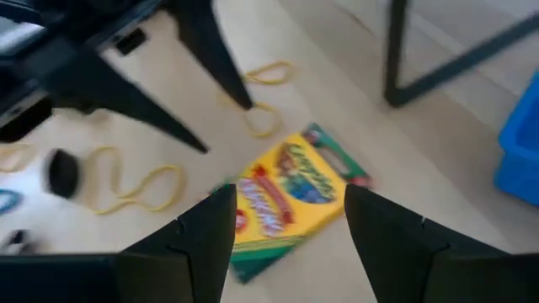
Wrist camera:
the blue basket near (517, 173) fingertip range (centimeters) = 12.5
